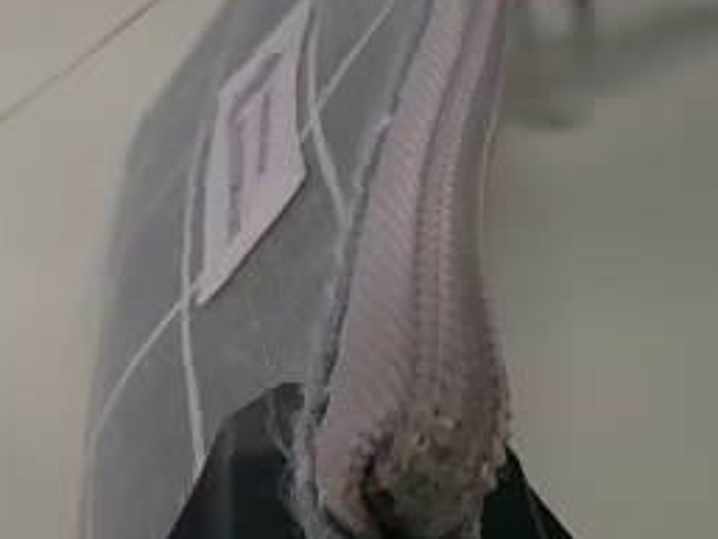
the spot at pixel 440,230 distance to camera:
2.9 in
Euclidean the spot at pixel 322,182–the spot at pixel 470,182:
1.7 in
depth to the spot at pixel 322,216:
4.7 in
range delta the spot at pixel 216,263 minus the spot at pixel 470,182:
2.3 in
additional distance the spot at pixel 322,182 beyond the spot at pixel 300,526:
2.1 in
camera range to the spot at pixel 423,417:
2.5 in
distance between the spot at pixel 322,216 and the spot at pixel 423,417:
2.2 in
